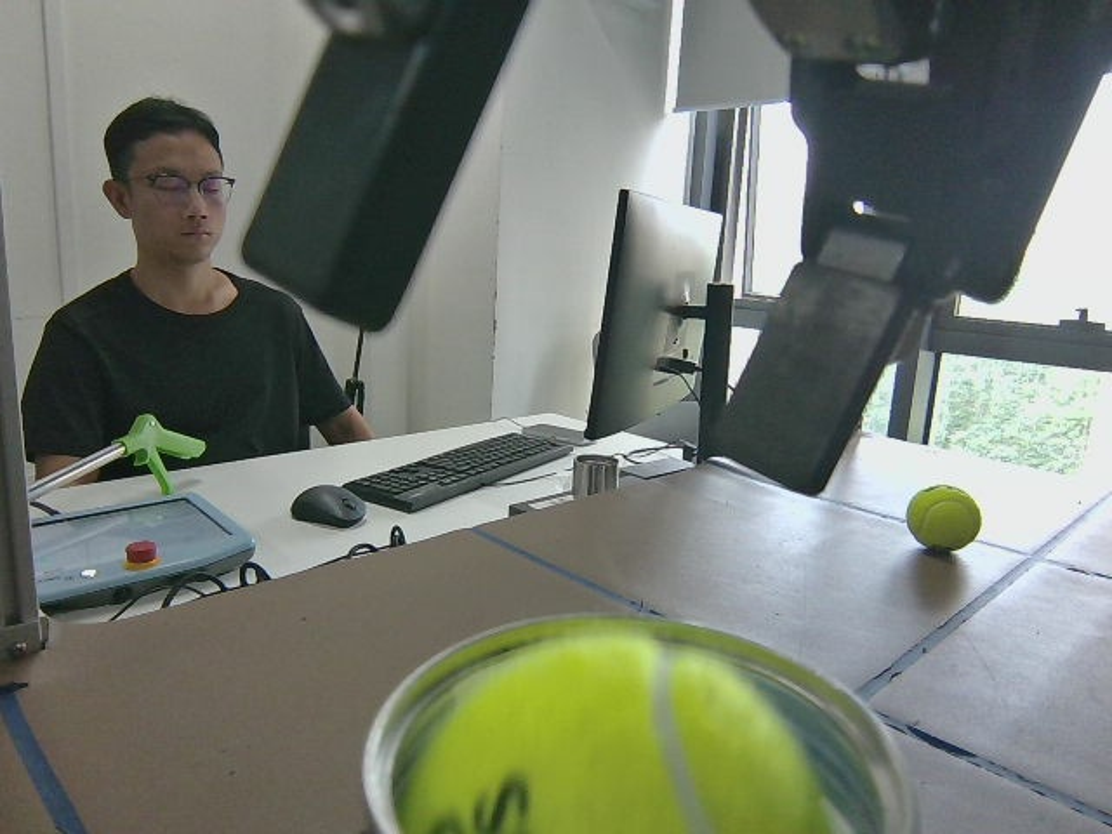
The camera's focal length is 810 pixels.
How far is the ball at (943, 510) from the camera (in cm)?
78.5
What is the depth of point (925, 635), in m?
0.619
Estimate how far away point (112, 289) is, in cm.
137.0
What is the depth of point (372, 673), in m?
0.526
